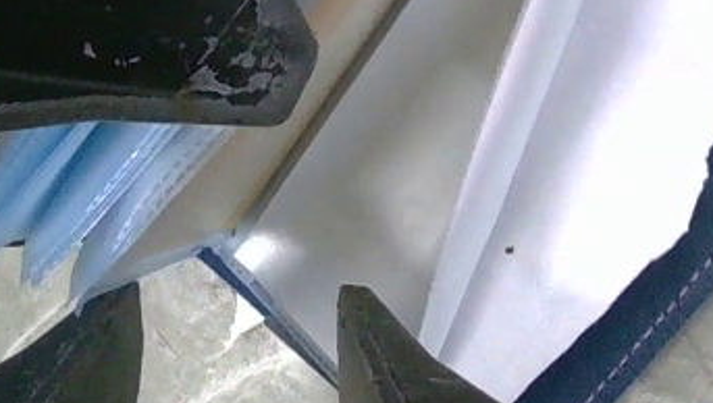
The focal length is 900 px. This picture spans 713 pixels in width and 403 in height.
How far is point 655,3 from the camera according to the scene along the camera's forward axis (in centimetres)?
15.6

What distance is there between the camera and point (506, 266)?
0.17 m

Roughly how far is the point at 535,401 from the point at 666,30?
0.224ft

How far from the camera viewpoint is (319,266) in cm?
17.7

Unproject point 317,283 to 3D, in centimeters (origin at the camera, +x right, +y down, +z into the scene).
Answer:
(-0.8, 1.6, 17.7)

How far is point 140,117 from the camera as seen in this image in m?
0.10

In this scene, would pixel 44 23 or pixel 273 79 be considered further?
pixel 273 79

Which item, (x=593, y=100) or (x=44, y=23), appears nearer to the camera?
(x=44, y=23)

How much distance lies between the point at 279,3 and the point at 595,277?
0.08 meters

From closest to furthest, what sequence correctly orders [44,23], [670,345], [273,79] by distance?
1. [44,23]
2. [273,79]
3. [670,345]

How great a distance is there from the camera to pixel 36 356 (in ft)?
0.34

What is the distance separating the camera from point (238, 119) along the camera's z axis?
0.369 ft

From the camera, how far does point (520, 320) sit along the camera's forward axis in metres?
0.17

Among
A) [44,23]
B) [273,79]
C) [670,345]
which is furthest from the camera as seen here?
[670,345]

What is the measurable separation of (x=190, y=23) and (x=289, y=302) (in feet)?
0.29

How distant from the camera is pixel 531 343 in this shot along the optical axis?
16.5cm

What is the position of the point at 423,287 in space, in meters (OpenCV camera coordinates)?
(0.012, 0.016, 0.171)

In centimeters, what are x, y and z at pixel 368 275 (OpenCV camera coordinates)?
(0.2, 1.4, 17.4)

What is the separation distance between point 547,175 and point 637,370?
3.7 centimetres

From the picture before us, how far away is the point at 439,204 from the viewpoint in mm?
169

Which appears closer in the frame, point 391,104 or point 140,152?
point 140,152

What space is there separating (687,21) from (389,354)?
0.08m

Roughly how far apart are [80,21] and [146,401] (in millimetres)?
118
